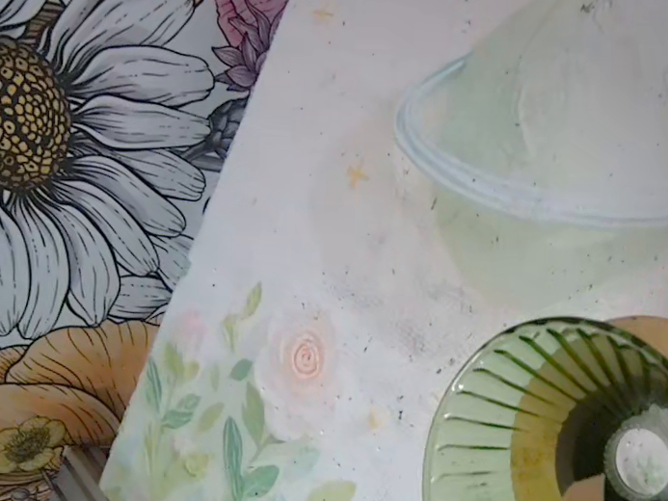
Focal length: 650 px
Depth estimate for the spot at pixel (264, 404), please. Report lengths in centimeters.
53.4 cm.
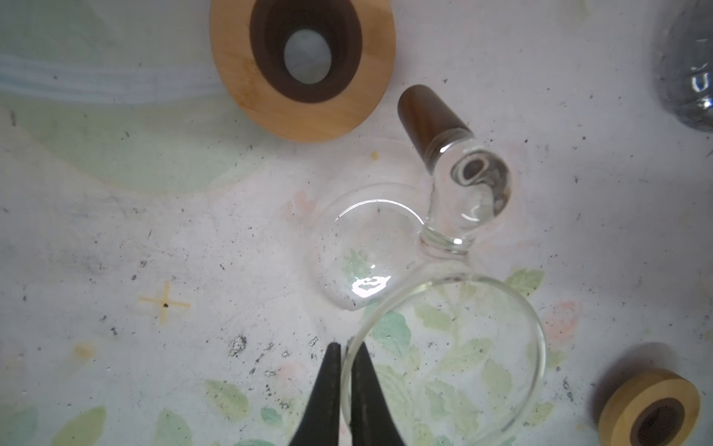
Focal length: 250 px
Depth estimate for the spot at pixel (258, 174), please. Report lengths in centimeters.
17.1 cm.
